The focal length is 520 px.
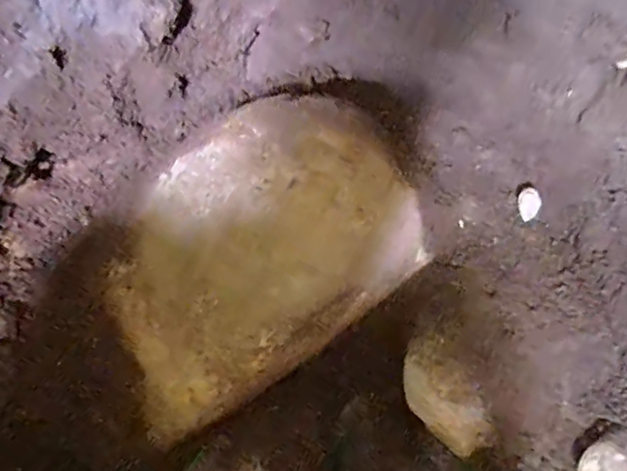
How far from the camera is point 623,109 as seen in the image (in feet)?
1.35

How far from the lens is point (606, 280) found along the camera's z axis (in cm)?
45.3

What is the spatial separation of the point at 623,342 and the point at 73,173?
20.96 inches

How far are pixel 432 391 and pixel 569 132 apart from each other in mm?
253

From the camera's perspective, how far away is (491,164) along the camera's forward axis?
52.4cm

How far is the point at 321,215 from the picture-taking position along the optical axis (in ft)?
1.31

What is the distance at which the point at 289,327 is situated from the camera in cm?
42.5

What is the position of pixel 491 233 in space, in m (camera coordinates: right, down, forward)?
(0.168, -0.002, 0.497)

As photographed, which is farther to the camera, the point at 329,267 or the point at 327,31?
the point at 327,31

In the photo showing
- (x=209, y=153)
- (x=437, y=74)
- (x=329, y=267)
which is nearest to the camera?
(x=329, y=267)

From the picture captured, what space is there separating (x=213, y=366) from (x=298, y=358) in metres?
0.08

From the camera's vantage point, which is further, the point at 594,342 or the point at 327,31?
the point at 327,31

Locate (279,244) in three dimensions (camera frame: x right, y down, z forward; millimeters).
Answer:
(-26, 7, 403)

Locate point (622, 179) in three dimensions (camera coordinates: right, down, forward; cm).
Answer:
(24.9, -4.5, 42.2)

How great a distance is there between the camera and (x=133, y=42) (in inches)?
16.54

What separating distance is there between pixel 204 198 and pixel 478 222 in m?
0.26

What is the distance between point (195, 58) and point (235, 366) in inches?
10.90

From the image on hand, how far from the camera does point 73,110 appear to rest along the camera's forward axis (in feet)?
1.46

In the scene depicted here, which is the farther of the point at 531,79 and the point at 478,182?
the point at 478,182

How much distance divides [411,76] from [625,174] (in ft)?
0.67

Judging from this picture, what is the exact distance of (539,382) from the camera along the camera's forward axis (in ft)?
1.42

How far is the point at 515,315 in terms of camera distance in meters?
0.45

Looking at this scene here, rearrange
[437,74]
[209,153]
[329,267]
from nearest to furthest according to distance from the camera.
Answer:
1. [329,267]
2. [209,153]
3. [437,74]
